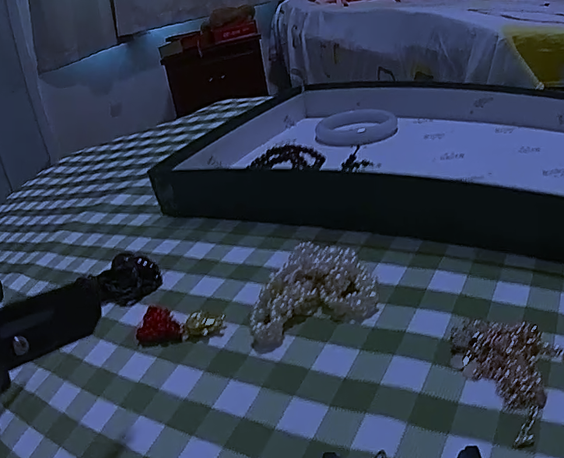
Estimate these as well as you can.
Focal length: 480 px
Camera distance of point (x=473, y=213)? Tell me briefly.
That's 21.0 cm.
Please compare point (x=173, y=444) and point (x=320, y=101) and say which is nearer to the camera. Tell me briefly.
Point (x=173, y=444), by the look of it.
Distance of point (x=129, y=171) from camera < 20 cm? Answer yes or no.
No
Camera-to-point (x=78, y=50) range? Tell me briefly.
221.9 cm from the camera.
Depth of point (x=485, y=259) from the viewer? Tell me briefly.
20.9 cm.
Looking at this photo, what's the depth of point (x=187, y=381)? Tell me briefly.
Close to 18.3 cm.
